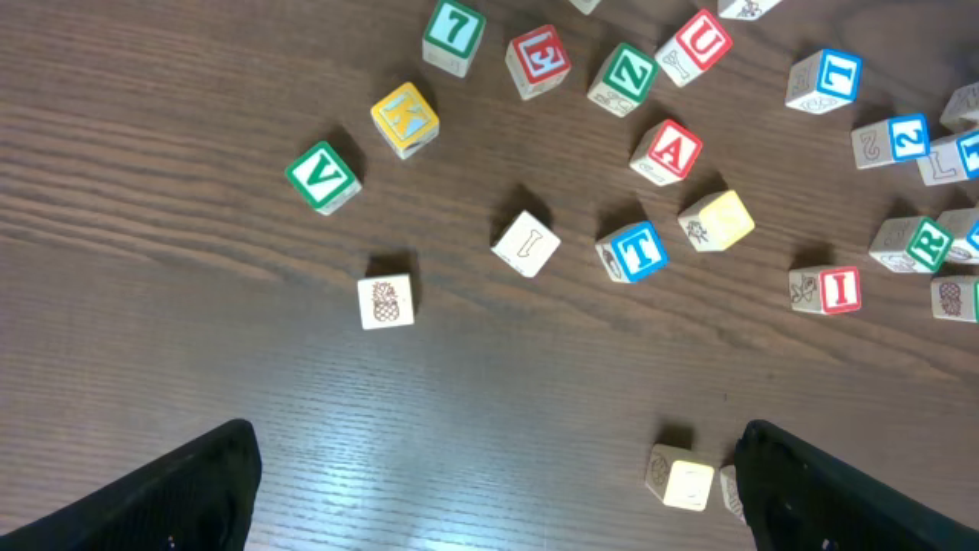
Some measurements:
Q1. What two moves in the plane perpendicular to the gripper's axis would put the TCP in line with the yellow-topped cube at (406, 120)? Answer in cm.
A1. Left by 5.1 cm and up by 2.6 cm.

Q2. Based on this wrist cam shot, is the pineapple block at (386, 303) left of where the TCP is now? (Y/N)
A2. Y.

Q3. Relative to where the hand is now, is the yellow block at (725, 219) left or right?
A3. Right.

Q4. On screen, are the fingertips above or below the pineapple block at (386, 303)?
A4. Below.

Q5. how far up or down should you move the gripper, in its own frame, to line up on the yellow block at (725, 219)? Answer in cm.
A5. Down by 3.7 cm.

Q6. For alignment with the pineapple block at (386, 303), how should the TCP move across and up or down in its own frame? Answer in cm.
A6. Left by 6.3 cm and down by 7.2 cm.

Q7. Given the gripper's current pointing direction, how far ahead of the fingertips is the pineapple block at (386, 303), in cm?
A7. 18.6 cm.

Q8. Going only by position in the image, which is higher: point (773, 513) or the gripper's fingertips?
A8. The gripper's fingertips.

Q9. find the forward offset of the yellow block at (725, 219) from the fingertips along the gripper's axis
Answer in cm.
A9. 23.5 cm.

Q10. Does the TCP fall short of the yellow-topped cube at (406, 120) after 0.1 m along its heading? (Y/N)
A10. Y.

